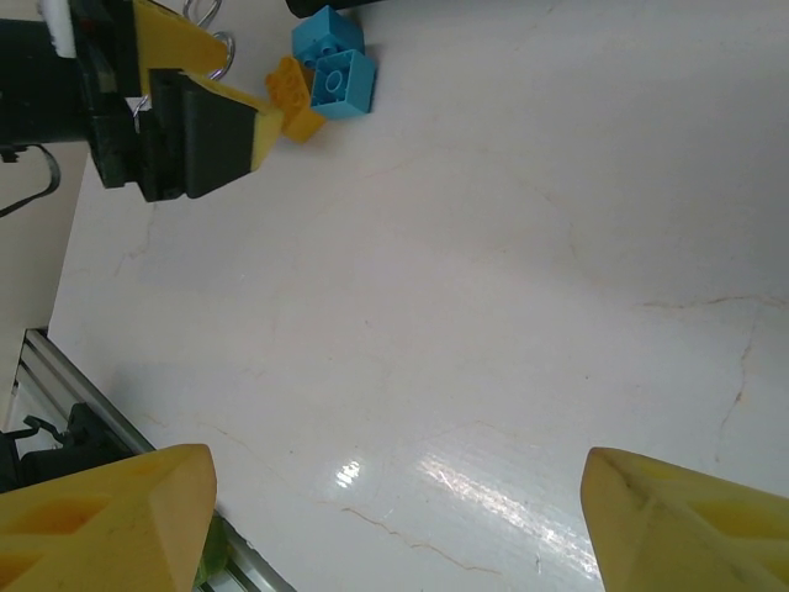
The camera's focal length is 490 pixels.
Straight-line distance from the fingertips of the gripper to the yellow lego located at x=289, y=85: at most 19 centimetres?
no

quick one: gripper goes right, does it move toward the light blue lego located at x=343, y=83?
no

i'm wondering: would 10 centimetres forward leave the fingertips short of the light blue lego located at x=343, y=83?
yes

